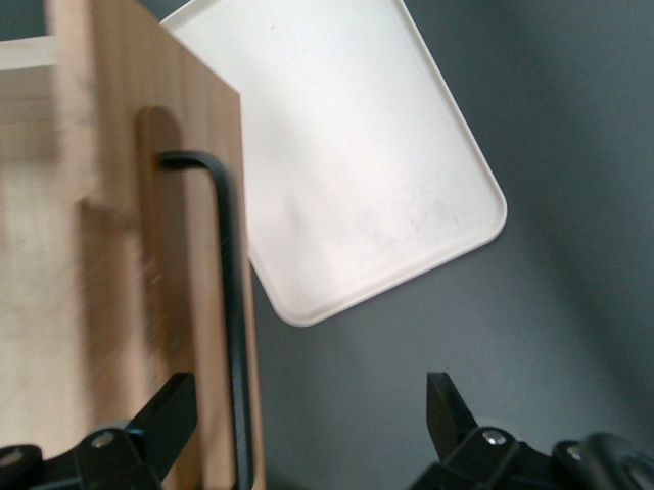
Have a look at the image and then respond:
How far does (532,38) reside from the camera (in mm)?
396

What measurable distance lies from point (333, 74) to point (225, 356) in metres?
0.35

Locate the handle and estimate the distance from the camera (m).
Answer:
(230, 287), 0.163 m

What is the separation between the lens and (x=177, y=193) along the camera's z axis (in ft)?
0.56

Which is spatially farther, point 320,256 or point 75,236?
point 320,256

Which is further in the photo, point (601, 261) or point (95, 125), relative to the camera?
point (601, 261)

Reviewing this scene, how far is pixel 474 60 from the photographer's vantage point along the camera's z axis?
40.7 centimetres

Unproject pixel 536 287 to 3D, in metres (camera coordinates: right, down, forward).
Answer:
(0.214, 0.044, 0.408)

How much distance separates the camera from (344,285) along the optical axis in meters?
0.44

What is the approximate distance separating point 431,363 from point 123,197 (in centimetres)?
37.3

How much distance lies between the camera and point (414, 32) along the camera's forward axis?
0.41 metres

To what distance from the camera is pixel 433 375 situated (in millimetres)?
134

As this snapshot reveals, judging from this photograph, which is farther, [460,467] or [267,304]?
[267,304]

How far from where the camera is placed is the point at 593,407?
403 millimetres

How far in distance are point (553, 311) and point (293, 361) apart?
0.29 metres

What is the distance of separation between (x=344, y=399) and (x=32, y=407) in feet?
1.00

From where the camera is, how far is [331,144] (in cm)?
43.7

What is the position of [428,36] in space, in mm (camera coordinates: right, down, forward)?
(103, -222, 413)
